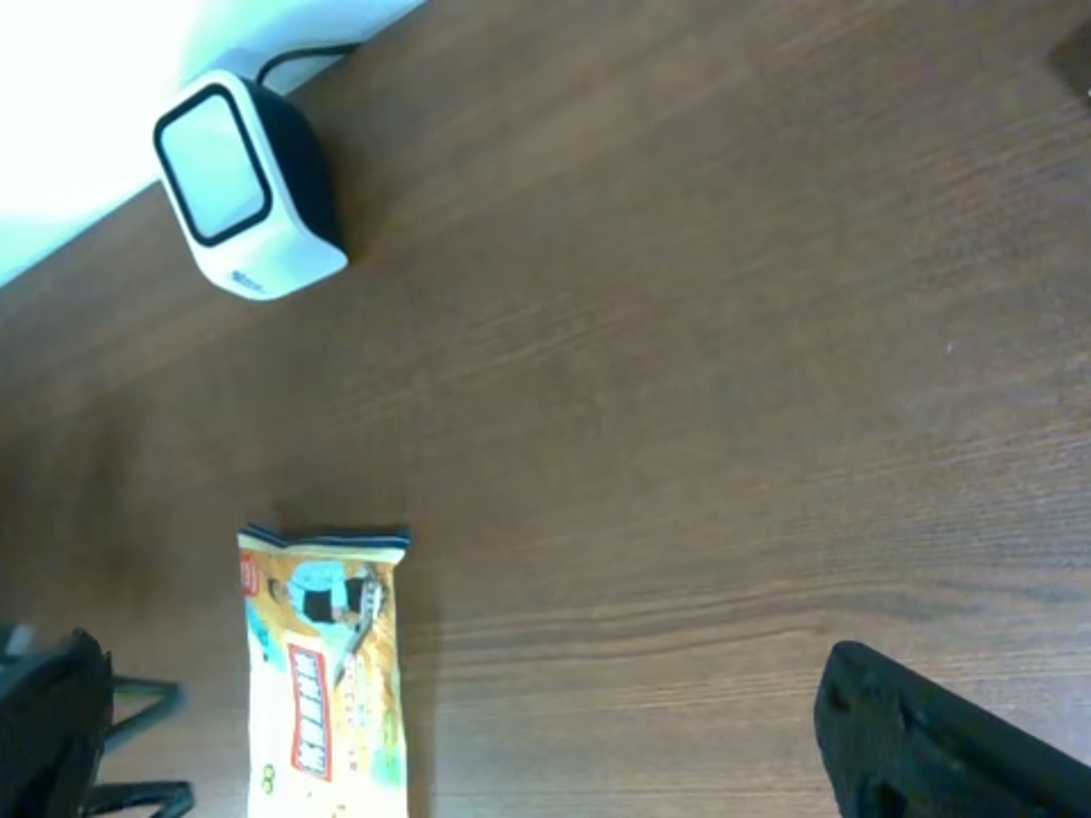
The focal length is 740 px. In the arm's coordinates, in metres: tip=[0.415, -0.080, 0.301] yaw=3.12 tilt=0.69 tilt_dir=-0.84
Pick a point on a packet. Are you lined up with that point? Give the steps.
Packet: pixel (328, 680)
Where the gripper would land if lowered vertically: (770, 509)
Gap right in the picture ≈ -0.253 m
Gap up in the picture ≈ -0.114 m
Picture right, in the arm's axes = (cos(yaw), sin(yaw)) = (cos(3.12), sin(3.12)) = (-1.000, 0.022)
Picture up, in the arm's axes = (-sin(yaw), cos(yaw)) = (-0.022, -1.000)
Move = gap right · picture right + gap up · picture up = -0.253 · (-1.000, 0.022) + (-0.114) · (-0.022, -1.000) = (0.256, 0.108) m
Goal = tip + move = (0.415, -0.080) + (0.256, 0.108) = (0.671, 0.028) m
Distance to move = √(0.256² + 0.108²) = 0.278 m
Lined up (within 0.02 m)? 0.278 ≥ 0.02, so no
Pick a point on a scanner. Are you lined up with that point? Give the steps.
Scanner: pixel (246, 187)
Where the gripper would land if lowered vertically: (770, 509)
Gap right in the picture ≈ -0.285 m
Gap up in the picture ≈ 0.188 m
Picture right, in the arm's axes = (cos(yaw), sin(yaw)) = (cos(3.12), sin(3.12)) = (-1.000, 0.022)
Picture up, in the arm's axes = (-sin(yaw), cos(yaw)) = (-0.022, -1.000)
Move = gap right · picture right + gap up · picture up = -0.285 · (-1.000, 0.022) + 0.188 · (-0.022, -1.000) = (0.281, -0.194) m
Goal = tip + move = (0.415, -0.080) + (0.281, -0.194) = (0.696, -0.274) m
Distance to move = √(0.281² + (-0.194)²) = 0.341 m
Lined up (within 0.02 m)? 0.341 ≥ 0.02, so no
